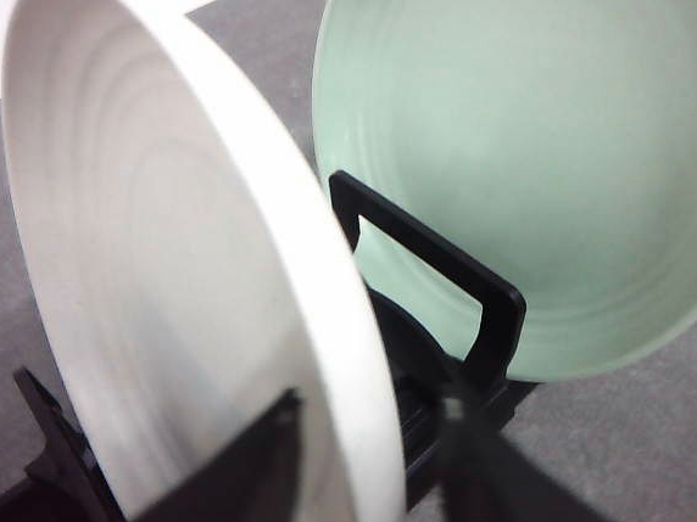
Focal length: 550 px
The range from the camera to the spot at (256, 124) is nine centimetres.
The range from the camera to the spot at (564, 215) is twenty-two centimetres.
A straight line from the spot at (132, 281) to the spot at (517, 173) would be sixteen centimetres long.
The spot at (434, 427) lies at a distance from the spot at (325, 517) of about nine centimetres.
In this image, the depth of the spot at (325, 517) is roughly fifteen centimetres.
